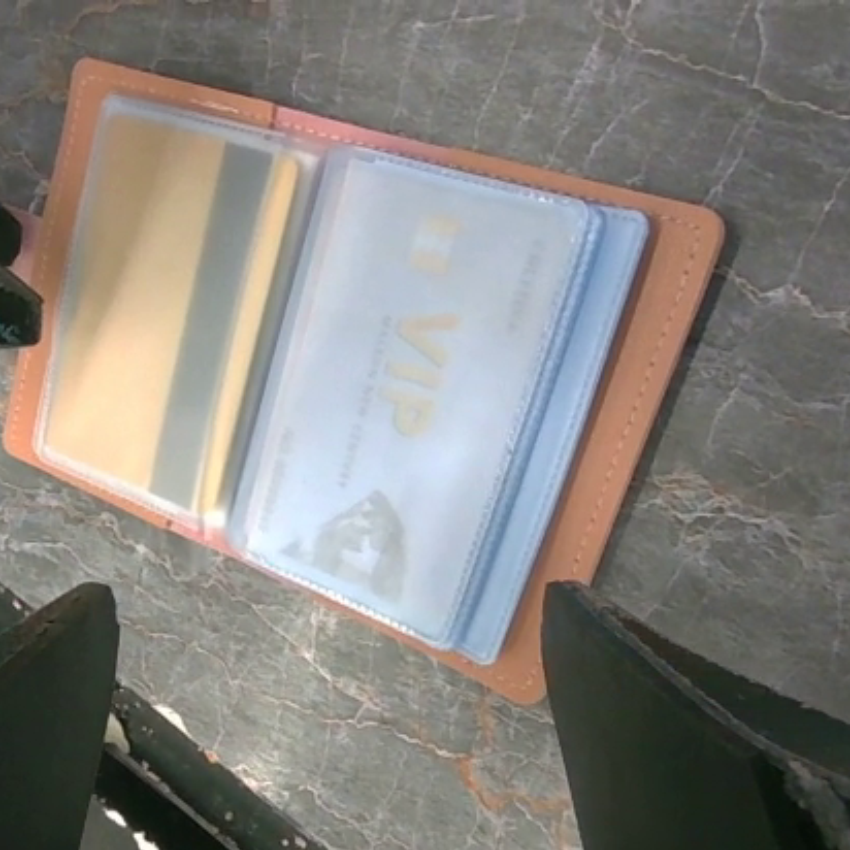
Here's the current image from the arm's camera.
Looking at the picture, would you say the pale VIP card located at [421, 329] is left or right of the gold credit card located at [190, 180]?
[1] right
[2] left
[1] right
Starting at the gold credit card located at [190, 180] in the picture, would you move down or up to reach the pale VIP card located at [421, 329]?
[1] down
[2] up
[1] down
